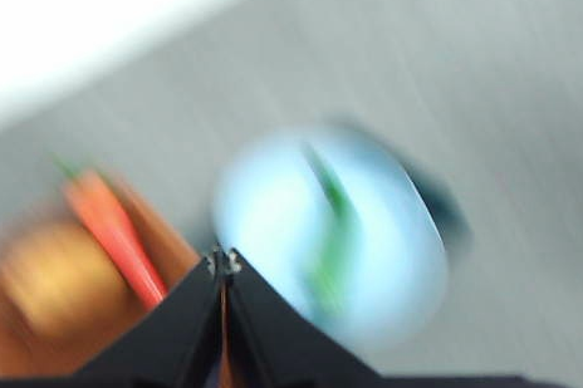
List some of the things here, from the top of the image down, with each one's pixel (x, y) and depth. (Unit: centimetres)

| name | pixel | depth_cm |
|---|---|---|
| red chili pepper | [88, 196] | 54.2 |
| light blue plate | [269, 205] | 60.8 |
| orange-brown round object | [60, 280] | 50.7 |
| green chili pepper | [324, 280] | 54.1 |

